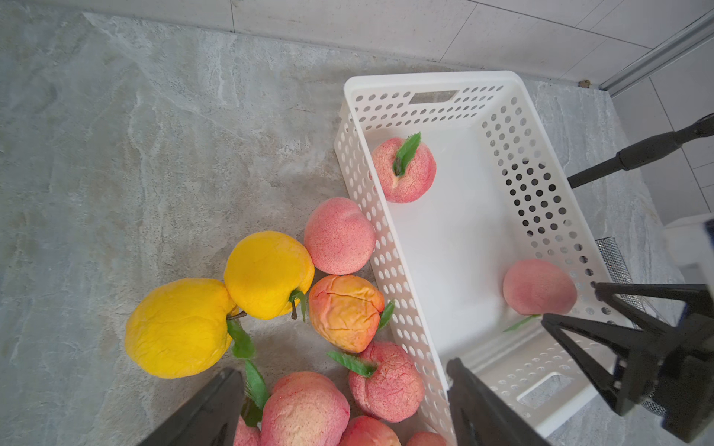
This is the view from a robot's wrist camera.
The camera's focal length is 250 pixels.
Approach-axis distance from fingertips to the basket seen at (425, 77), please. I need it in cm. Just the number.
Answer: 23.8
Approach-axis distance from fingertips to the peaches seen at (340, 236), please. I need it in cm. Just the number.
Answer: 12.5
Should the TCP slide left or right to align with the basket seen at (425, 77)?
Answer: right
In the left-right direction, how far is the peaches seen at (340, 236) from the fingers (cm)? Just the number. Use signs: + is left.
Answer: 0.7
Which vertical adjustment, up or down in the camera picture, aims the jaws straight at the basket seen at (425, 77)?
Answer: up
